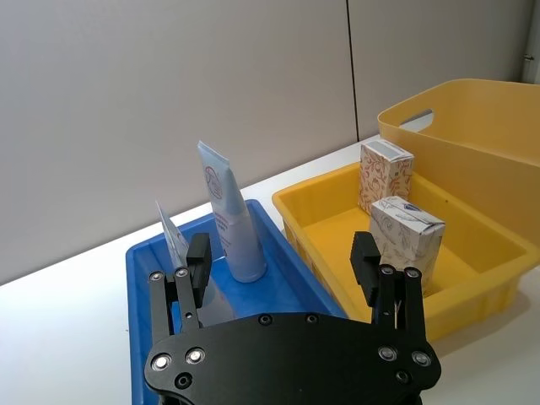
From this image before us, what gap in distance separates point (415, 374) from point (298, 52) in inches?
21.29

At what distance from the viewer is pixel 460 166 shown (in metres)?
0.355

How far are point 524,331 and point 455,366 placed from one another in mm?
79

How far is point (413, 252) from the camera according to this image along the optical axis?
0.298m

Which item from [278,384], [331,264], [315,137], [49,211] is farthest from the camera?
[315,137]

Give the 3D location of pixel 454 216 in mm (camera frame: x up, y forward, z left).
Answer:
(-14, 365, -204)

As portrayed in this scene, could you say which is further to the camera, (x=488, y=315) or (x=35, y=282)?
(x=35, y=282)

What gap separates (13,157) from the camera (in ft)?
1.502

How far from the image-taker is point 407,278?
0.151 m

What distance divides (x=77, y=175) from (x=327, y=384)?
525mm

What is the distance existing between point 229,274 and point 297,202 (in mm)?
134

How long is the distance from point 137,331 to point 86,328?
15.4cm

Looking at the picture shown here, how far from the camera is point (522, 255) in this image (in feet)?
0.921

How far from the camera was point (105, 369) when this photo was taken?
367 mm

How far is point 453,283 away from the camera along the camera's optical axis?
1.168ft

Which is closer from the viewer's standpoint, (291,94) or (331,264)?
(331,264)

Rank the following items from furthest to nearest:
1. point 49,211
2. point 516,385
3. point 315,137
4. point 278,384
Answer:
point 315,137
point 49,211
point 516,385
point 278,384

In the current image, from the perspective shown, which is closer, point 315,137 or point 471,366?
point 471,366

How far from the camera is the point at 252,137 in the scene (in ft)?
1.966

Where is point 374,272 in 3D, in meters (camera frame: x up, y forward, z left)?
(-0.033, 0.159, -0.050)

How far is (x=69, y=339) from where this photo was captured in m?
0.411

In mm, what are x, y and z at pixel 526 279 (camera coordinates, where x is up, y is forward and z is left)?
(-80, 346, -271)

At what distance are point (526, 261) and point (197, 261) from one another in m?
0.274
